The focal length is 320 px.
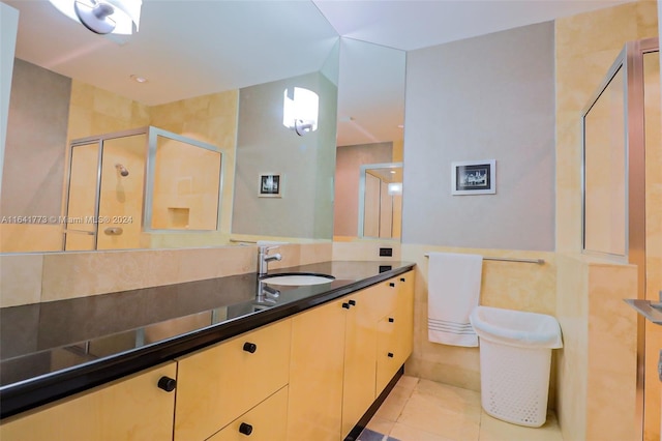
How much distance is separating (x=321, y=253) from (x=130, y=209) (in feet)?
4.49

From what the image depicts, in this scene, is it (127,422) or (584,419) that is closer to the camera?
(127,422)

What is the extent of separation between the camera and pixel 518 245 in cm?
217

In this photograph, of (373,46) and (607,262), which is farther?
(373,46)

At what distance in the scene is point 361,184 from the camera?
254 centimetres

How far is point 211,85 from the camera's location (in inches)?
52.5

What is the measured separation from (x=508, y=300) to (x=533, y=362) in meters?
0.46

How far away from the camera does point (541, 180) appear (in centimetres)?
212

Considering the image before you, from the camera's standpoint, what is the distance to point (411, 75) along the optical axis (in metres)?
2.55

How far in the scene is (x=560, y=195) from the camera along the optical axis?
2059 millimetres

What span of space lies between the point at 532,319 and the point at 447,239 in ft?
2.40

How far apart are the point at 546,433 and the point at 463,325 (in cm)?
70

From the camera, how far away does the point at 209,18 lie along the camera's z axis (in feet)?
4.73

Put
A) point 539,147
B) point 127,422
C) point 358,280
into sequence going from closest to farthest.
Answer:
point 127,422, point 358,280, point 539,147

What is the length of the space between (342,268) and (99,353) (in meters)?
1.47

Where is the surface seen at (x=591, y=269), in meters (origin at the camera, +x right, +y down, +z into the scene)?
(1.11, 0.21, 1.35)

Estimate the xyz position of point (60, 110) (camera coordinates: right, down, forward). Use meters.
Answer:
(-0.74, -0.30, 0.87)

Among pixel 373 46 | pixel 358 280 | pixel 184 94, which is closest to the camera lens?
pixel 184 94

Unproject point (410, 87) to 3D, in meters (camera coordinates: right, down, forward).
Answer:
(0.64, -1.07, 2.55)

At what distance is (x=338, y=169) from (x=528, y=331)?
1702 millimetres

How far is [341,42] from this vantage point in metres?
2.49

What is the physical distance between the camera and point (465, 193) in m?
2.31
